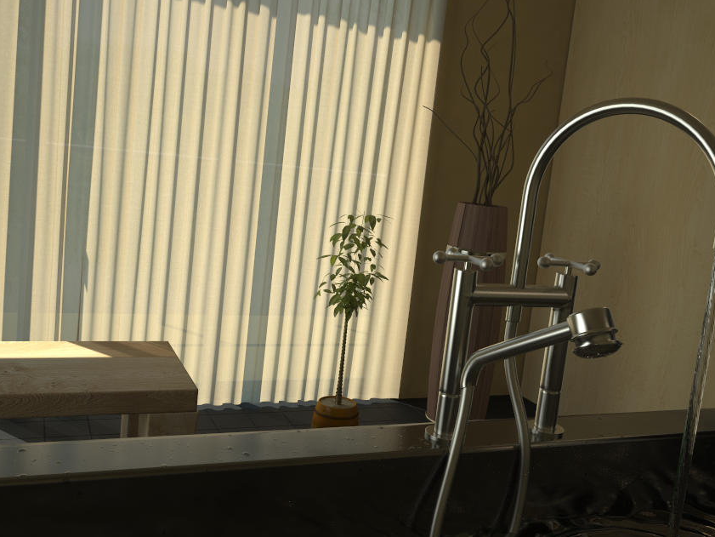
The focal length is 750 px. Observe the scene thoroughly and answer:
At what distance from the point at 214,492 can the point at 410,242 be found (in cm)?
258

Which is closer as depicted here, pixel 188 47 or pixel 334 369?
pixel 188 47

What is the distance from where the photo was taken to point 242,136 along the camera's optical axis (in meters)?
2.97

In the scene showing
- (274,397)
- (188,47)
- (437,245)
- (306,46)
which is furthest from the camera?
(437,245)

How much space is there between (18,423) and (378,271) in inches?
61.2

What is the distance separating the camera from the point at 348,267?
2.64 metres

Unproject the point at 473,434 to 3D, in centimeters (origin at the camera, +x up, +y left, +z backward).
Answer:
(-22, -16, -103)

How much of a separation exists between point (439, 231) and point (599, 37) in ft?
3.65

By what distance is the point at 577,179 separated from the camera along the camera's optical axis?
136 inches

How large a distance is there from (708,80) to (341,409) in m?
1.82

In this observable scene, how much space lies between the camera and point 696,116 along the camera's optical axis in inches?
113

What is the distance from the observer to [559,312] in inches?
40.8

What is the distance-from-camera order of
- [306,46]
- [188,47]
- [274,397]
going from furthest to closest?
[274,397] > [306,46] > [188,47]

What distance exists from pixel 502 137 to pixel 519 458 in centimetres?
191

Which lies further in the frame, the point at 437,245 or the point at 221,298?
the point at 437,245

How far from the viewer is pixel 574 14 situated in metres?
3.52

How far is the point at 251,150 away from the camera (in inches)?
119

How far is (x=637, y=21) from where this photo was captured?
10.4ft

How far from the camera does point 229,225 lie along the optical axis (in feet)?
9.89

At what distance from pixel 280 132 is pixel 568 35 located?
59.2 inches

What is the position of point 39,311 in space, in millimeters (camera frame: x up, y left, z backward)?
(-158, 1183, -2795)

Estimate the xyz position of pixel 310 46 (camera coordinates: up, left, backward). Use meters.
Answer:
(0.89, 0.19, -3.01)

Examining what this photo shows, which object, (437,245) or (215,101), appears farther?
(437,245)
